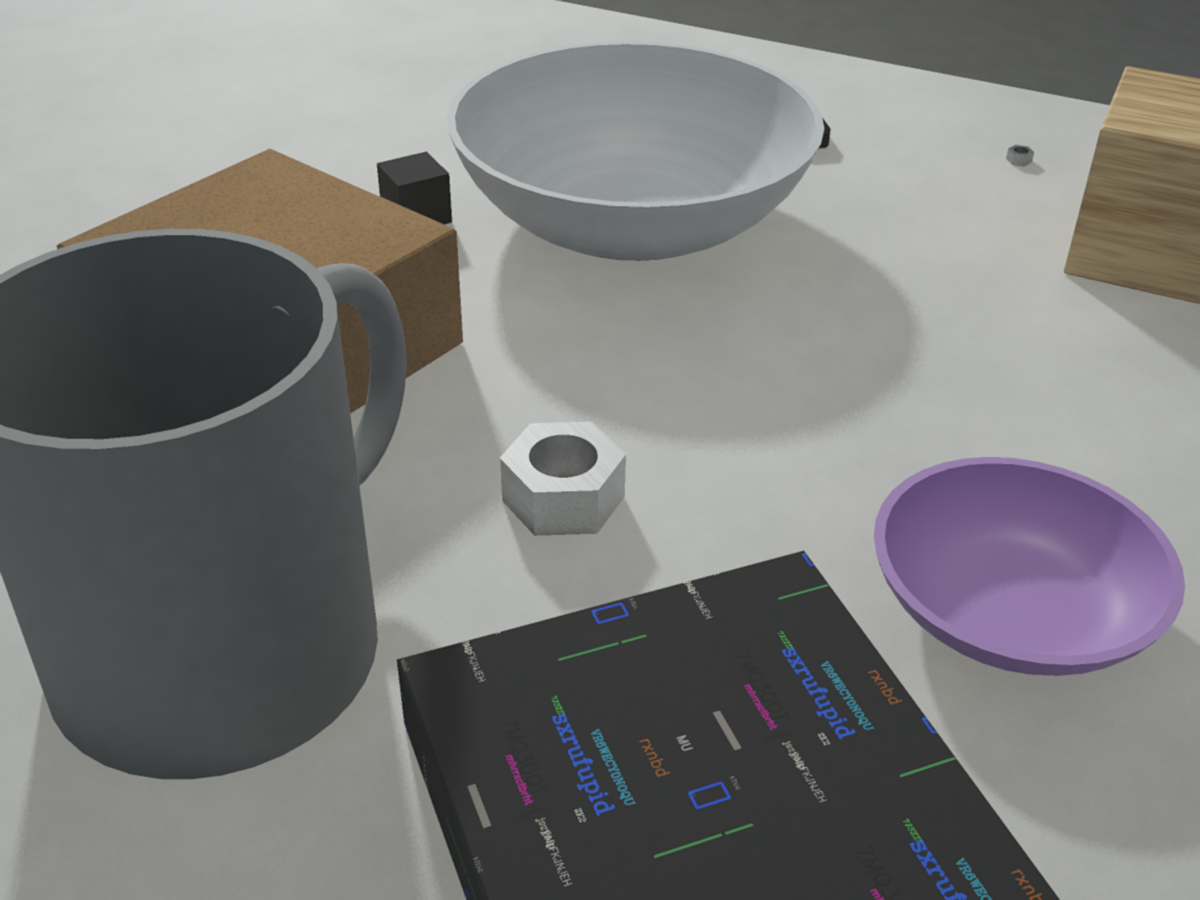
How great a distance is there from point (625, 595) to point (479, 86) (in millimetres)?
251

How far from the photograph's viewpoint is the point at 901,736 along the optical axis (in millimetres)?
314

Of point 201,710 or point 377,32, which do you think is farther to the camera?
point 377,32

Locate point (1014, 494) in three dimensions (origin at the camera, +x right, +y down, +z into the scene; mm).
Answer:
(120, 13, 400)

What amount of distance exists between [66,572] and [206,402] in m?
0.083

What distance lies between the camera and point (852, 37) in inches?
111.69

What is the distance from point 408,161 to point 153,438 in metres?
0.290

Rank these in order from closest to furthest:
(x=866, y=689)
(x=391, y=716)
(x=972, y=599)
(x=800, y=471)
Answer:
(x=866, y=689) < (x=391, y=716) < (x=972, y=599) < (x=800, y=471)

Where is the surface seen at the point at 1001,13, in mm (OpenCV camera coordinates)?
(858, -933, 2949)

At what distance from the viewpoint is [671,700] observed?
1.055 ft

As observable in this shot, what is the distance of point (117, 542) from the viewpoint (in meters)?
0.285

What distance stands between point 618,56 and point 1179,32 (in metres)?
2.691

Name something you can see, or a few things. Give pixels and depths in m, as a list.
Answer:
- block [417, 185]: 0.528 m
- bowl [634, 145]: 0.579 m

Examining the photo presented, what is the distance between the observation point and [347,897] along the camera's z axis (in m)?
0.309

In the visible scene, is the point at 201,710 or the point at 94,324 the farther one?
the point at 94,324

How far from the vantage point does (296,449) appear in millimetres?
295

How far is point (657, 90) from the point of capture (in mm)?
581

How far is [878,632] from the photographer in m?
0.374
